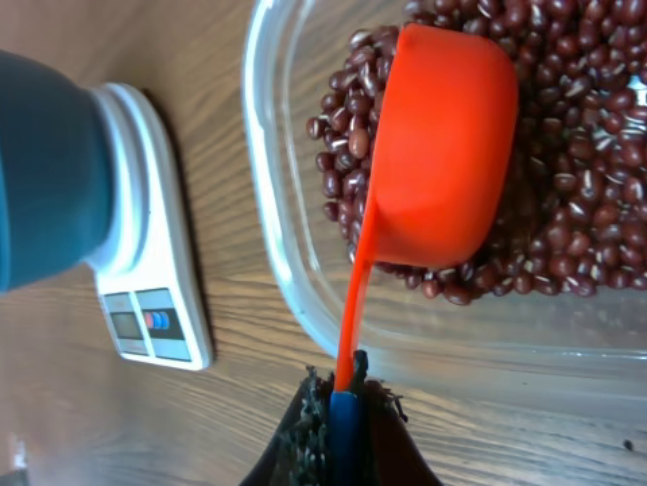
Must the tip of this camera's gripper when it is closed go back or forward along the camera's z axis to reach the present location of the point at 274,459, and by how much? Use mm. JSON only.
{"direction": "back", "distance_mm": 34}

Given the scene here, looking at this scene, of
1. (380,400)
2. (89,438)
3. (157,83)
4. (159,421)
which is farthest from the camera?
(89,438)

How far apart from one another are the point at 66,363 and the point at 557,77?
0.677 meters

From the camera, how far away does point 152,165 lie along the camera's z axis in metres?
0.301

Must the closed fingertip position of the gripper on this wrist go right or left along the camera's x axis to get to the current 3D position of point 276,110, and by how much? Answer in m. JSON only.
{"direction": "left", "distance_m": 0.020}

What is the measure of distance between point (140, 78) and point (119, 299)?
18.0 centimetres

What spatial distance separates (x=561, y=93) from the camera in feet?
0.383

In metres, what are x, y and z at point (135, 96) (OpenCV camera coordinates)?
(-0.131, -0.103, 0.315)

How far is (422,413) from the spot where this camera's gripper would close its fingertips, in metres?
0.112

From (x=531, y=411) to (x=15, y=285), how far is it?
306mm

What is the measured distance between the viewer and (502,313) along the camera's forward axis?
0.159 metres

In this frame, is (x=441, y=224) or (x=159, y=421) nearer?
(x=441, y=224)

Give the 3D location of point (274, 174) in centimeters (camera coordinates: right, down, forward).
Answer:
(-1.4, -2.0, 13.1)

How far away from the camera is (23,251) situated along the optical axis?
0.889ft

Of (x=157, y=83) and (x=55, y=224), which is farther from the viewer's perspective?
(x=157, y=83)

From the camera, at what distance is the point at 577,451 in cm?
14.5

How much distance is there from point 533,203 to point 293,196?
0.069 meters

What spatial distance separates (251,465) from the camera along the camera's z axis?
0.302 meters

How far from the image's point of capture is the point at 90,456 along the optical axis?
58.7 cm

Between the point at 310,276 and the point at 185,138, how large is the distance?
21.8cm

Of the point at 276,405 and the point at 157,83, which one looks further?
the point at 157,83

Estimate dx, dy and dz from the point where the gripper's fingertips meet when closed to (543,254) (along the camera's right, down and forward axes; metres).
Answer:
(0.055, -0.031, 0.024)

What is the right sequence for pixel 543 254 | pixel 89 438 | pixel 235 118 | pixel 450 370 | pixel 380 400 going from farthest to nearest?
pixel 89 438 > pixel 235 118 > pixel 450 370 > pixel 543 254 > pixel 380 400

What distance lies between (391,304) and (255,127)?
10.4 centimetres

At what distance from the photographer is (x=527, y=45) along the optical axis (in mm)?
119

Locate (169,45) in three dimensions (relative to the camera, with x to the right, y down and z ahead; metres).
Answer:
(-0.107, -0.138, 0.312)

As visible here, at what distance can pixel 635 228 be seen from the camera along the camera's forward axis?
0.105 metres
